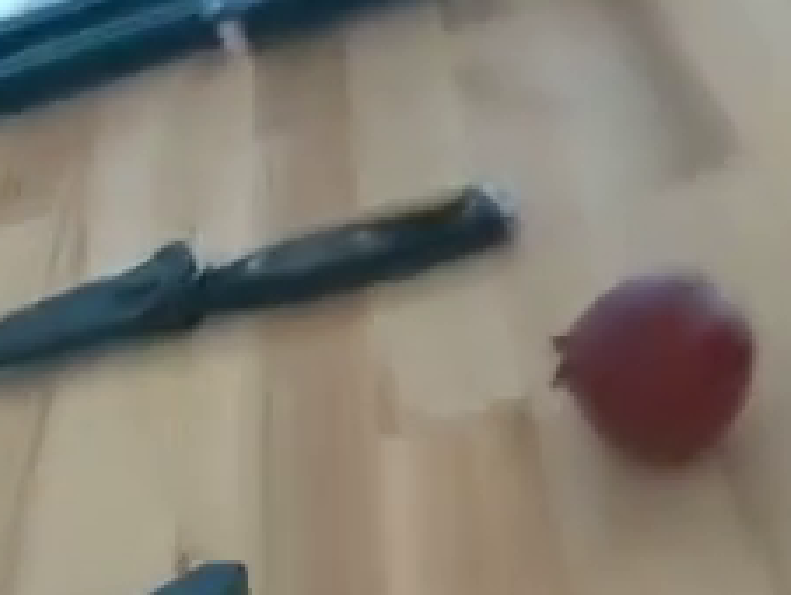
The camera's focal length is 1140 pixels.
Prompt: If someone looks at this photo as it is, which side, left or right, should they search for the red fruit seen at (656, 351)?
Response: Right

Prompt: Is the red fruit seen at (656, 351) neither right of the centre nor in the exact middle of the photo?
Response: No

